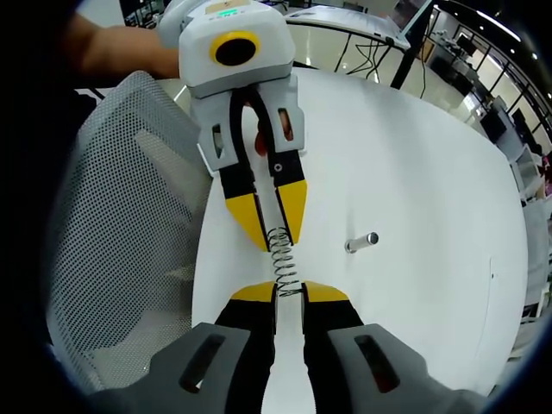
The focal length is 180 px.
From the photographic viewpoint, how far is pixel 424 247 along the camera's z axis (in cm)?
20.3

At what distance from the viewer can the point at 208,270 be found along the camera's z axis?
193 mm

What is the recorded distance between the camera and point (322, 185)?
0.235 metres

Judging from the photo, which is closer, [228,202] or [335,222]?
[228,202]

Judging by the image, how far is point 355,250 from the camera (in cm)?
18.9

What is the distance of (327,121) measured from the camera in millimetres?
281

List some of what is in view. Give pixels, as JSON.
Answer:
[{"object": "spring", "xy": [281, 260]}]

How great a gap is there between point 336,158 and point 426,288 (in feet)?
0.783

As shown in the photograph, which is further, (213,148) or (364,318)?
(364,318)

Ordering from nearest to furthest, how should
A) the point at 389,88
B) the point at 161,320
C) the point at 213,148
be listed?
the point at 213,148 < the point at 161,320 < the point at 389,88

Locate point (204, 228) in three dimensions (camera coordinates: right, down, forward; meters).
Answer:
(-0.097, 0.030, 0.213)

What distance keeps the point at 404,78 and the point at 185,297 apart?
0.796 meters

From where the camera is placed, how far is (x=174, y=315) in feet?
0.613

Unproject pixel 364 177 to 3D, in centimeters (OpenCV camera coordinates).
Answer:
(11.7, -3.9, 24.2)

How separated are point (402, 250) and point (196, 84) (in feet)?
0.923

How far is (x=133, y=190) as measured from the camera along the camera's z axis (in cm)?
15.8

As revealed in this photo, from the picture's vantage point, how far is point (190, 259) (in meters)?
0.251

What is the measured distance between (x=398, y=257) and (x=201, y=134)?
25.9cm
